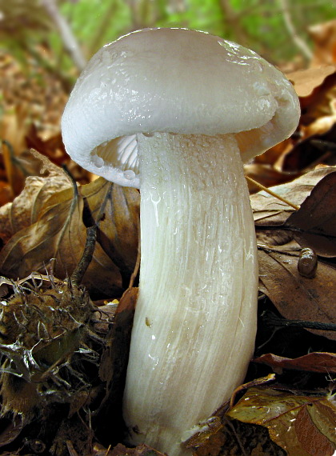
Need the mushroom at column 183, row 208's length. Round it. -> The maximum extent of the mushroom at column 183, row 208 is roughly 0.09 m.
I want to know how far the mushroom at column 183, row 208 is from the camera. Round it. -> The mushroom at column 183, row 208 has a depth from the camera of 0.13 m.
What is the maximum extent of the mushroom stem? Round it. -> The physical length of the mushroom stem comes to roughly 0.07 m.
